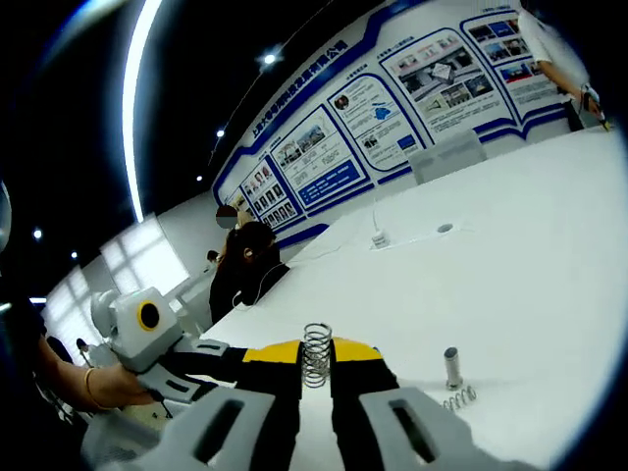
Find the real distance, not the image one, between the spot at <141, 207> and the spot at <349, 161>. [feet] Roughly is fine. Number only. 14
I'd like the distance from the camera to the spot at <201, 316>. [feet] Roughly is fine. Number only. 4
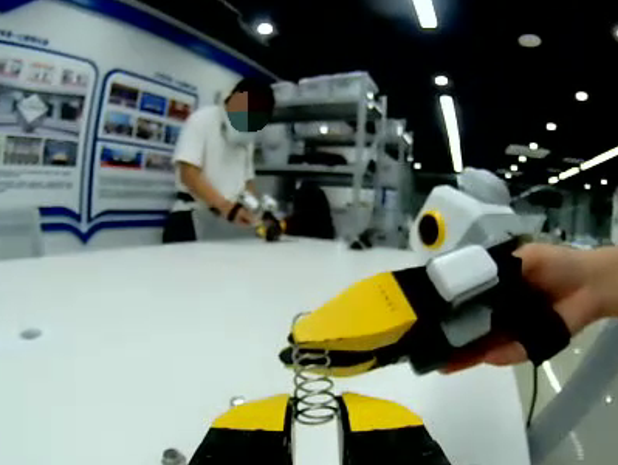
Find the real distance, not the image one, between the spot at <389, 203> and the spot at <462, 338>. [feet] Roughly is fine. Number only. 13
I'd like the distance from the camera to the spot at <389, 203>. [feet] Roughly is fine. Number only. 13
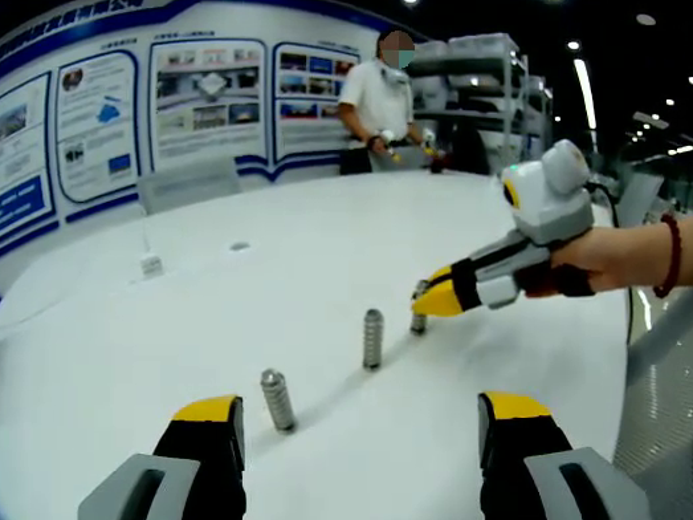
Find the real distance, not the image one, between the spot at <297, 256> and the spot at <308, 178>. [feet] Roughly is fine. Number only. 7
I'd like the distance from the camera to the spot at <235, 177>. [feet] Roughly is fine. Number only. 4
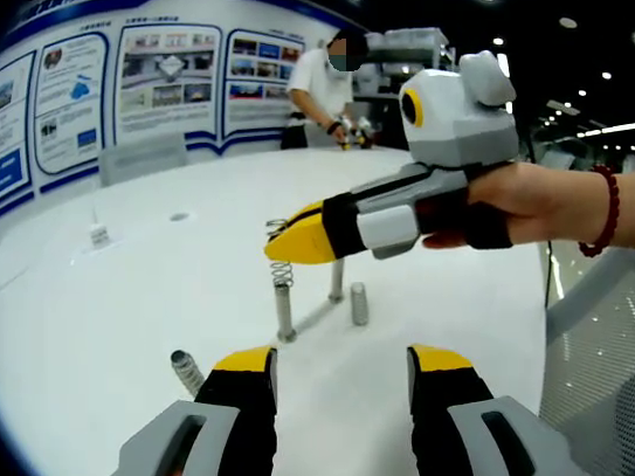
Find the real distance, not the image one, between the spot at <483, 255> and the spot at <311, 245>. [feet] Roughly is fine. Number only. 1
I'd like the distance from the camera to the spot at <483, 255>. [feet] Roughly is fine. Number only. 1
